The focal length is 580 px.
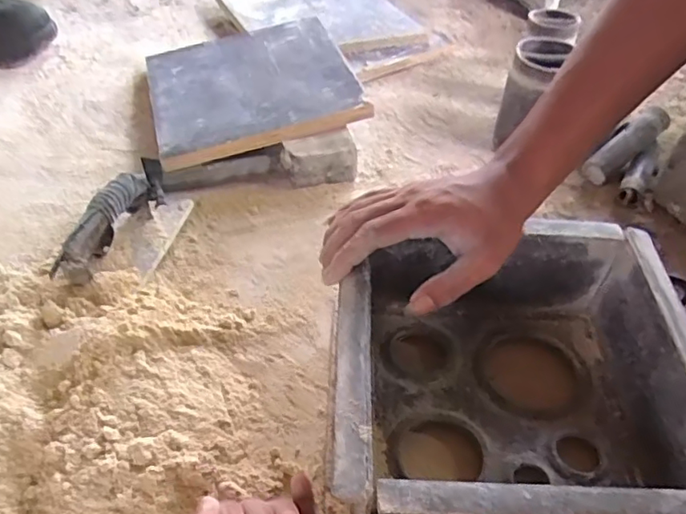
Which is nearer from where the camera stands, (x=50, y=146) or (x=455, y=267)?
(x=455, y=267)

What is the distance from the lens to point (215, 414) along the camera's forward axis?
1.351 ft

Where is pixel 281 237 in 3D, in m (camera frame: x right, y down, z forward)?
(-0.062, -0.017, 0.590)

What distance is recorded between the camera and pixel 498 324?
507 mm

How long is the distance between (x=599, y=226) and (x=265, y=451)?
311 mm

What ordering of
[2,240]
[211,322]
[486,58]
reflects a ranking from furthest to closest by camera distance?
[486,58], [2,240], [211,322]

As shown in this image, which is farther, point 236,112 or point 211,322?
point 236,112

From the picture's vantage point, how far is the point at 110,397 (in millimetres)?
393

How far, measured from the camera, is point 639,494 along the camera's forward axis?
0.300 meters

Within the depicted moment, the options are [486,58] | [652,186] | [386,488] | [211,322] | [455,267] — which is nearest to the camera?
[386,488]

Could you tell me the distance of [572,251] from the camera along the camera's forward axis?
0.464 m

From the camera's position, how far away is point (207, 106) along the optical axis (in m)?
0.670

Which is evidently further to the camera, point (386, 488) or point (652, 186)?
point (652, 186)

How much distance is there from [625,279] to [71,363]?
1.384 feet

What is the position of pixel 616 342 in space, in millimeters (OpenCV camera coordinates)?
(217, 69, 454)

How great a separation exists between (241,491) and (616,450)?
0.272 metres

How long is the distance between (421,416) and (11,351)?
31.4cm

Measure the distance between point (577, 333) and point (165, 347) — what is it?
0.347 metres

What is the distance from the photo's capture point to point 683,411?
1.179 feet

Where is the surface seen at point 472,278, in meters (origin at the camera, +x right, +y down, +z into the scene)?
(0.090, 0.016, 0.402)

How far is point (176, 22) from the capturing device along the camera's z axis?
0.900 m

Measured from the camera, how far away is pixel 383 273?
0.485 meters

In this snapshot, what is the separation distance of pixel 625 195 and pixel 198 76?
0.504 m
